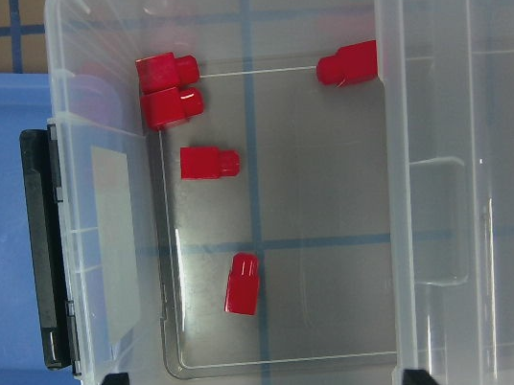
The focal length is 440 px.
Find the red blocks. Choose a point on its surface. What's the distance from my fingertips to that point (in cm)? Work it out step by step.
Where the fingertips would meet: at (263, 380), depth ≈ 16.0 cm
Red blocks: at (242, 283), depth ≈ 43.7 cm
Ahead = object depth - fingertip depth = 43.7 - 16.0 = 27.7 cm
Right of the fingertips ≈ 0.1 cm
Down from the fingertips ≈ 0.3 cm
Straight-line distance = √(ahead² + right² + down²) = √(27.7² + 0.1² + 0.3²) = 27.7 cm
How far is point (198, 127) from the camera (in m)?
0.461
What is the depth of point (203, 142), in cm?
46.2
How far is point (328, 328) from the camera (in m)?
0.475
